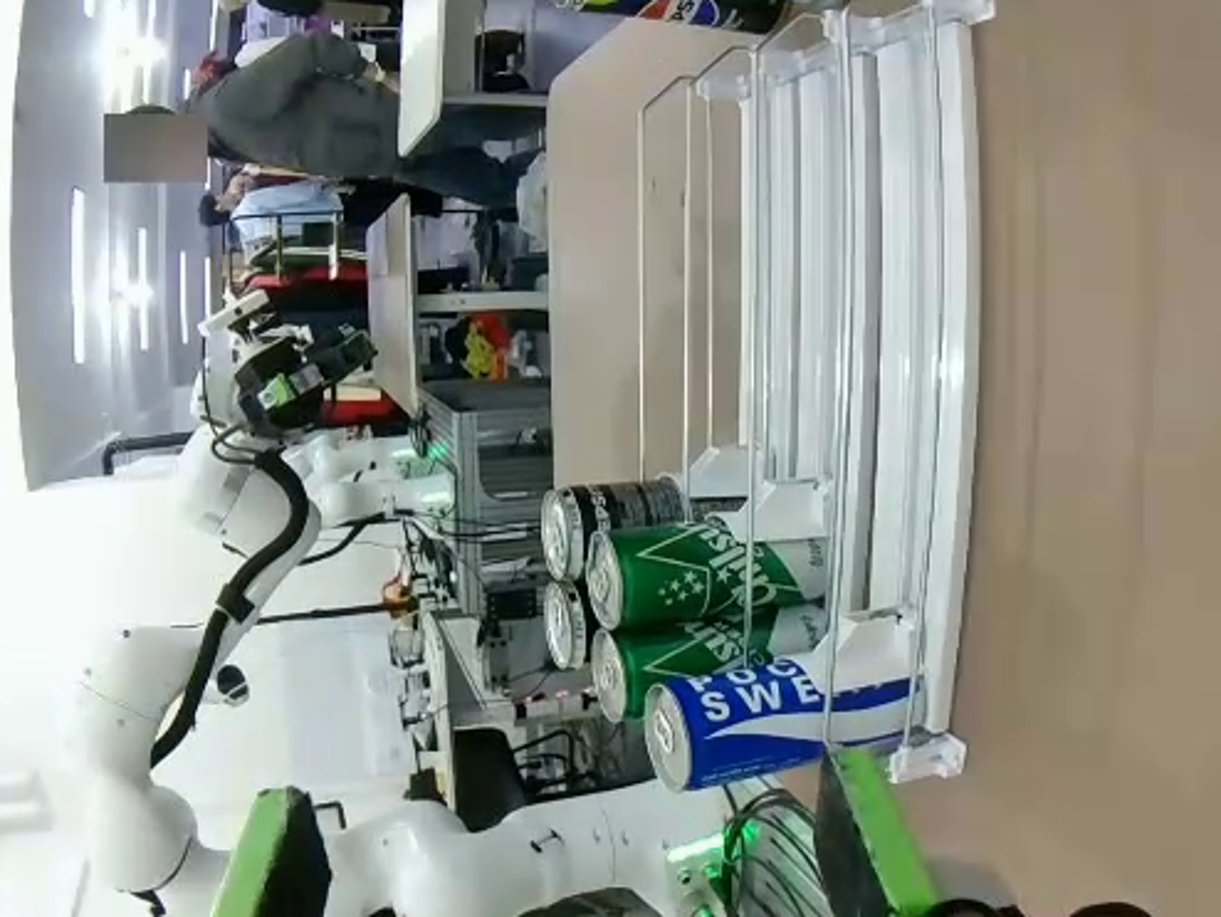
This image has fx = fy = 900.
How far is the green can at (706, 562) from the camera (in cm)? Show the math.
Real size ≈ 4.9 cm
Endpoints: (702, 523), (712, 617)
Size in the image = sqrt((712 - 702)^2 + (617 - 523)^2) = 95 px
Depth = focal length * real size / size in the image = 900 * 4.9 / 95 = 46.4 cm
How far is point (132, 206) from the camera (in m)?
5.063
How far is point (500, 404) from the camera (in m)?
2.890
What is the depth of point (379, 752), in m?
2.971
